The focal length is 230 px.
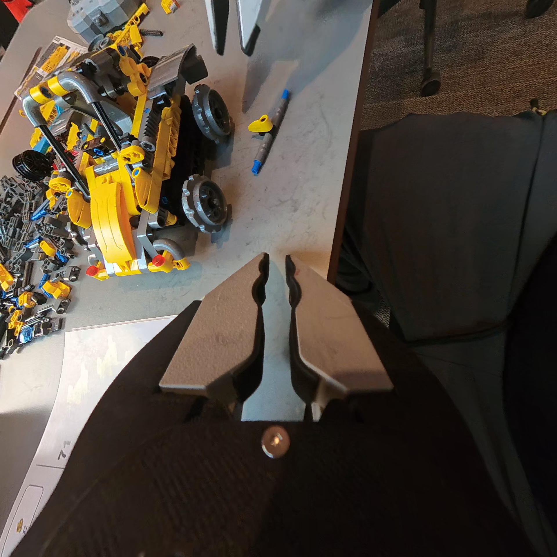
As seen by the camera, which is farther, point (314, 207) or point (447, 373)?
point (447, 373)

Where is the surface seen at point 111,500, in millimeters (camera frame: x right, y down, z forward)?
(-30, 40, 42)

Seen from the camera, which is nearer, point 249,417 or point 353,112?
point 249,417

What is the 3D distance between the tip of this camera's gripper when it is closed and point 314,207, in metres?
0.042

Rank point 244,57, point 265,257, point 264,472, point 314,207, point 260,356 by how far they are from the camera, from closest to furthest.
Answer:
point 264,472 < point 260,356 < point 265,257 < point 314,207 < point 244,57

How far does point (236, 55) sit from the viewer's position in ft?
0.743

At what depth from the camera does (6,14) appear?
58.73 inches

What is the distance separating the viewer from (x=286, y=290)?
152 millimetres

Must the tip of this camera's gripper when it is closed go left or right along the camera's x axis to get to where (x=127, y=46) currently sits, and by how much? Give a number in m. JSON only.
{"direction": "left", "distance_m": 0.109}

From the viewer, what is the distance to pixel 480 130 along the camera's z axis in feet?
0.724

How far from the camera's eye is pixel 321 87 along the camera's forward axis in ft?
0.594

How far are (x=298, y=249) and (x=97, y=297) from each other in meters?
0.189

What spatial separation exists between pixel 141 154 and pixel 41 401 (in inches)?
9.03

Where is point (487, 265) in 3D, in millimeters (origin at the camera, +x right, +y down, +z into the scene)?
(173, -11, 193)

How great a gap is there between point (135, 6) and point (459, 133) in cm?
43.1

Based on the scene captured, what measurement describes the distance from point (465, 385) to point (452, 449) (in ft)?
0.596

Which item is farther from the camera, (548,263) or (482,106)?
(482,106)

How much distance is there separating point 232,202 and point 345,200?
0.086m

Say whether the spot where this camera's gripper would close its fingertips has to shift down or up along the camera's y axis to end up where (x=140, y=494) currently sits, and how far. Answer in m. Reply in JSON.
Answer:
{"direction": "down", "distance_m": 0.054}

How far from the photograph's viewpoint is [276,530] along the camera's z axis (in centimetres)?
3.9

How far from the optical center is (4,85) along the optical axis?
45.0 centimetres

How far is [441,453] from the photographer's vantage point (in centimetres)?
5.1

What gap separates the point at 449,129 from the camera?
23.4cm

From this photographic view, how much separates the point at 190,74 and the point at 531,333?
0.305m

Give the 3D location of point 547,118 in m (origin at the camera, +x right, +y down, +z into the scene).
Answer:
(0.231, -0.137, 0.200)

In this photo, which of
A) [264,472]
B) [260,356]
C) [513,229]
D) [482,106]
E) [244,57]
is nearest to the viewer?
[264,472]

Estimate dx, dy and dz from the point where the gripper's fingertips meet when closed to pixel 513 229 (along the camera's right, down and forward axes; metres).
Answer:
(0.191, -0.025, 0.037)
